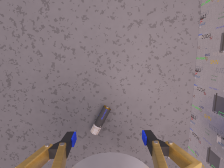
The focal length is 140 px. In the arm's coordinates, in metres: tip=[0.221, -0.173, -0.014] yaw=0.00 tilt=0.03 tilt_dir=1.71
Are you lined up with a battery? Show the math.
Battery: at (100, 120)
Where the gripper would land: (109, 113)
Gap right in the picture ≈ -0.014 m
Gap up in the picture ≈ -0.006 m
Picture right, in the arm's axes = (cos(yaw), sin(yaw)) = (cos(0.00), sin(0.00)) = (1.000, 0.000)
Picture up, in the arm's axes = (-sin(yaw), cos(yaw)) = (0.000, 1.000)
Move = gap right × picture right + gap up × picture up = -0.014 × (1.000, 0.000) + (-0.006) × (0.000, 1.000) = (-0.014, -0.006) m
Target = tip + move = (0.221, -0.173) + (-0.014, -0.006) = (0.207, -0.179) m
Distance to move = √((-0.014)² + (-0.006)²) = 0.015 m
Lined up (within 0.02 m)? 0.015 < 0.02, so yes
